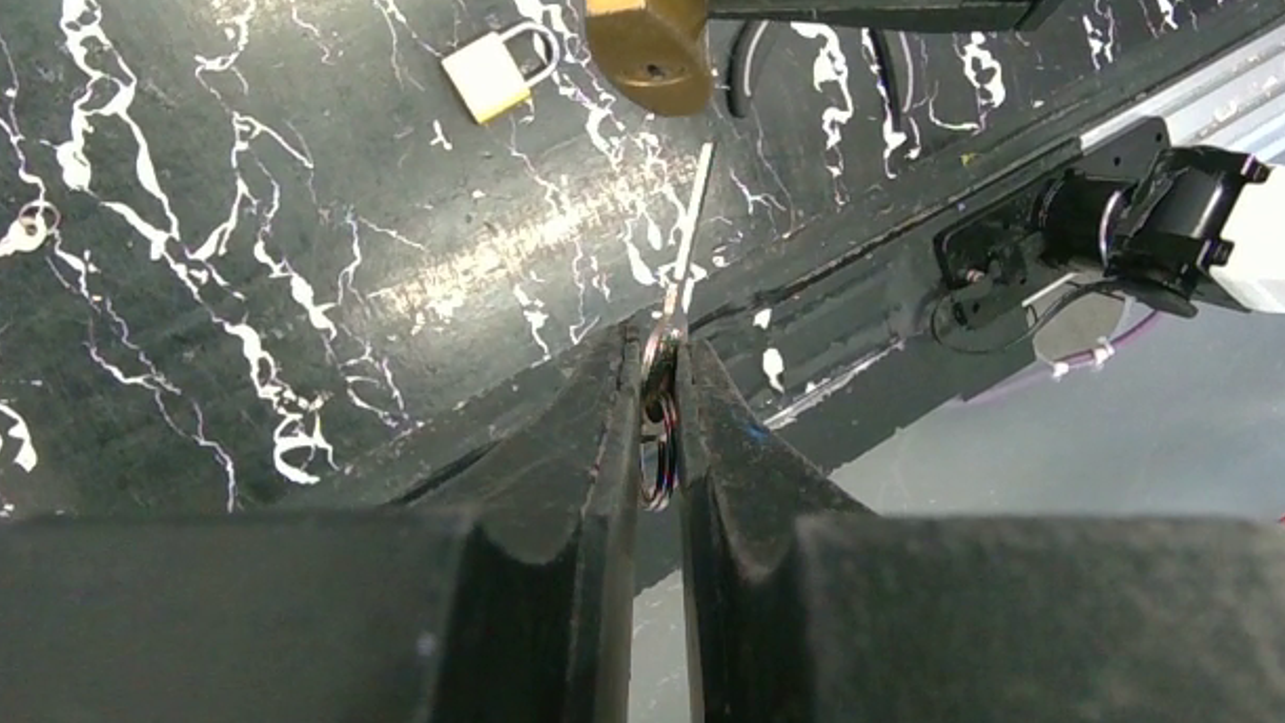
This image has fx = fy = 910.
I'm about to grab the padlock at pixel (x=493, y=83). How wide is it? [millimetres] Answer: 36 mm
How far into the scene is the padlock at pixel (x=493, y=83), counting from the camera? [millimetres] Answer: 453 mm
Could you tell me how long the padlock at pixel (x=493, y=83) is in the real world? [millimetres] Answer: 57 mm
